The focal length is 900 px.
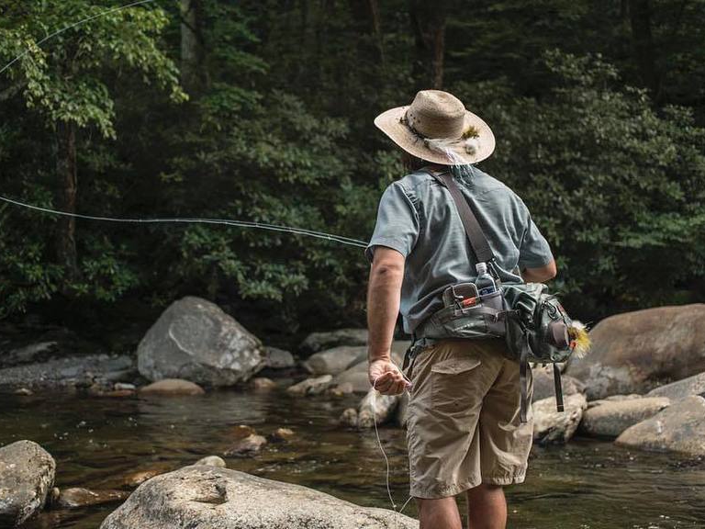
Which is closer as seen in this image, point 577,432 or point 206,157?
point 577,432

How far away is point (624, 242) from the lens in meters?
12.2

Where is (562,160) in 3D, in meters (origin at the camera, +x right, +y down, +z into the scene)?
(2.98, -1.48, 12.94)

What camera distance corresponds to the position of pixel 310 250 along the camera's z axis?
500 inches

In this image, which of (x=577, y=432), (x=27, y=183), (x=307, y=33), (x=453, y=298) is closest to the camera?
(x=453, y=298)

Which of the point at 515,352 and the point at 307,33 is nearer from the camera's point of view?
the point at 515,352

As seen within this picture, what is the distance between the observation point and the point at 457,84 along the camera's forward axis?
574 inches

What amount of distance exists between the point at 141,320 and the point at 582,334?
1182cm

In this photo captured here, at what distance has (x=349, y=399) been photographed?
33.4 feet

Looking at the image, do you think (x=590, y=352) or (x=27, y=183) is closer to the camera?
(x=590, y=352)

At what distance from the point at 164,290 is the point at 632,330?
22.9 ft

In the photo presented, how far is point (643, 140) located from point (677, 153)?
54cm

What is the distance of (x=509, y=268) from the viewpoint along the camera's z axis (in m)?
3.16

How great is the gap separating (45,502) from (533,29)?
14036 millimetres

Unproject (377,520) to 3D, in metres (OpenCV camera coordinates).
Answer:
(0.11, 1.14, 4.04)

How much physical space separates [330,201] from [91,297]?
376cm

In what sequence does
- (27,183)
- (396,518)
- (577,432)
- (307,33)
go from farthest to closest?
(307,33) > (27,183) > (577,432) > (396,518)

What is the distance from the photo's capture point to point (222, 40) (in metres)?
14.9

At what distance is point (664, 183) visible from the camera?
1261 centimetres

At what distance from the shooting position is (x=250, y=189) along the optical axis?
41.4 feet

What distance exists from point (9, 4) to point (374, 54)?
25.3 ft

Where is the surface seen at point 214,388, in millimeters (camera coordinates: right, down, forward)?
(-1714, 1531, 11154)

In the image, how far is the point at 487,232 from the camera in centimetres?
312
